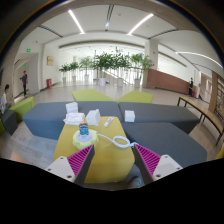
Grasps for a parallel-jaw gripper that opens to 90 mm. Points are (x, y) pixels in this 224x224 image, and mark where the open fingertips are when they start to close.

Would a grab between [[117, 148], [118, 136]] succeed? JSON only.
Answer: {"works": true}

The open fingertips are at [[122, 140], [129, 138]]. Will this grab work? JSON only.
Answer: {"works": true}

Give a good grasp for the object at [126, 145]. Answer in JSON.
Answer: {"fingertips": [[114, 135], [119, 141]]}

